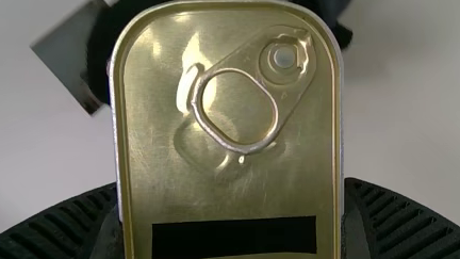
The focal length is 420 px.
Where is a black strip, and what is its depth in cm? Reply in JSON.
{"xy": [234, 239], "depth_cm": 10.4}
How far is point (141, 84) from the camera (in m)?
0.100
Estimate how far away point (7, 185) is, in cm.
27.0
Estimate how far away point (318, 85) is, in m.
0.103
